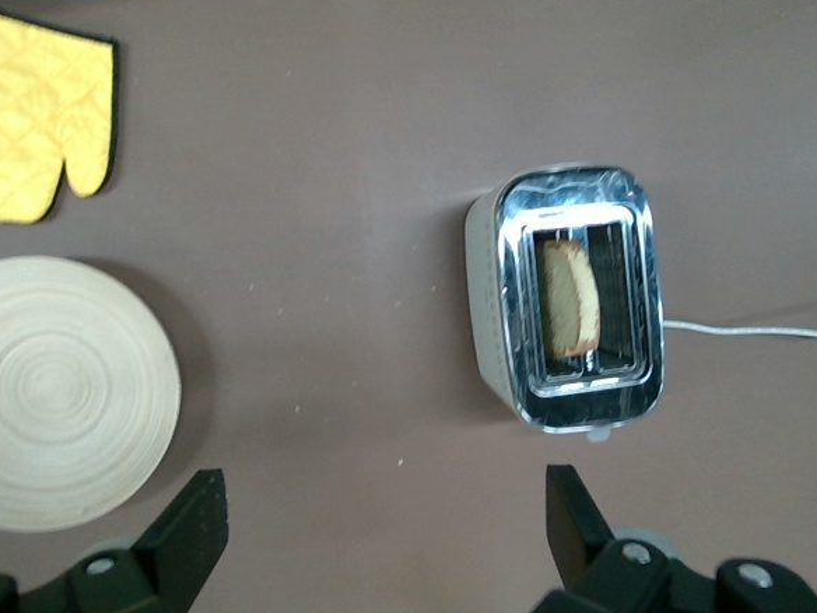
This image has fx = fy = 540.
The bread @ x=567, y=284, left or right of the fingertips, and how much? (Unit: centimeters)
Right by 14.0 cm.
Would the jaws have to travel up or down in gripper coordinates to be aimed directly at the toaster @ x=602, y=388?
Down.
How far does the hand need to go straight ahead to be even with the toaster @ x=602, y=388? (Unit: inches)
13.0 in.
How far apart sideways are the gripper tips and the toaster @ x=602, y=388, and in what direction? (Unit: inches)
Right by 7.1 in.
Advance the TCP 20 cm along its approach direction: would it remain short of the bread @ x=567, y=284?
Yep.
